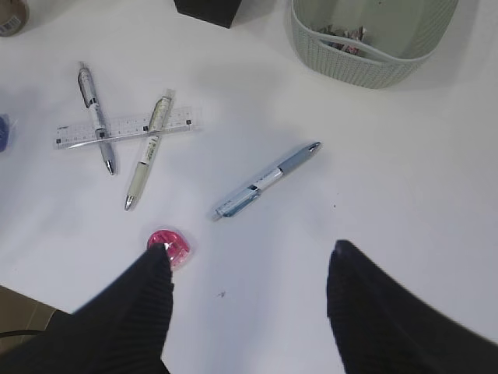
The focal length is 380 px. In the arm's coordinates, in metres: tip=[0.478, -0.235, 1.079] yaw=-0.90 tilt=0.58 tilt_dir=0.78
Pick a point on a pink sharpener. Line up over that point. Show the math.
Pink sharpener: at (177, 247)
Spot straight below the gripper: (261, 236)
Gap right in the image ≈ -0.088 m
Gap up in the image ≈ -0.009 m
Image right, in the arm's axes = (cos(yaw), sin(yaw)) = (cos(-0.90), sin(-0.90)) = (0.622, -0.783)
Image up, in the arm's axes = (-sin(yaw), cos(yaw)) = (0.783, 0.622)
Move = gap right * image right + gap up * image up = -0.088 * (0.622, -0.783) + (-0.009) * (0.783, 0.622) = (-0.062, 0.063) m
Target = tip + move = (0.478, -0.235) + (-0.062, 0.063) = (0.416, -0.172) m
Distance to move = sqrt((-0.062)^2 + 0.063^2) = 0.088 m
Lined up to begin with (within 0.02 m)? 0.088 >= 0.02, so no
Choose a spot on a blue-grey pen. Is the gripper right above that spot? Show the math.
Blue-grey pen: at (251, 192)
Spot straight below the gripper: (261, 236)
Gap right in the image ≈ -0.010 m
Gap up in the image ≈ 0.047 m
Image right, in the arm's axes = (cos(yaw), sin(yaw)) = (cos(-0.90), sin(-0.90)) = (0.622, -0.783)
Image up, in the arm's axes = (-sin(yaw), cos(yaw)) = (0.783, 0.622)
Move = gap right * image right + gap up * image up = -0.010 * (0.622, -0.783) + 0.047 * (0.783, 0.622) = (0.031, 0.037) m
Target = tip + move = (0.478, -0.235) + (0.031, 0.037) = (0.509, -0.198) m
Distance to move = sqrt(0.031^2 + 0.037^2) = 0.048 m
Lined up (within 0.02 m)? 0.048 >= 0.02, so no
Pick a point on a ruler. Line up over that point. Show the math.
Ruler: at (128, 128)
Spot straight below the gripper: (261, 236)
Gap right in the image ≈ -0.152 m
Gap up in the image ≈ 0.125 m
Image right, in the arm's axes = (cos(yaw), sin(yaw)) = (cos(-0.90), sin(-0.90)) = (0.622, -0.783)
Image up, in the arm's axes = (-sin(yaw), cos(yaw)) = (0.783, 0.622)
Move = gap right * image right + gap up * image up = -0.152 * (0.622, -0.783) + 0.125 * (0.783, 0.622) = (0.003, 0.197) m
Target = tip + move = (0.478, -0.235) + (0.003, 0.197) = (0.481, -0.038) m
Distance to move = sqrt(0.003^2 + 0.197^2) = 0.197 m
Lined up to begin with (within 0.02 m)? 0.197 >= 0.02, so no
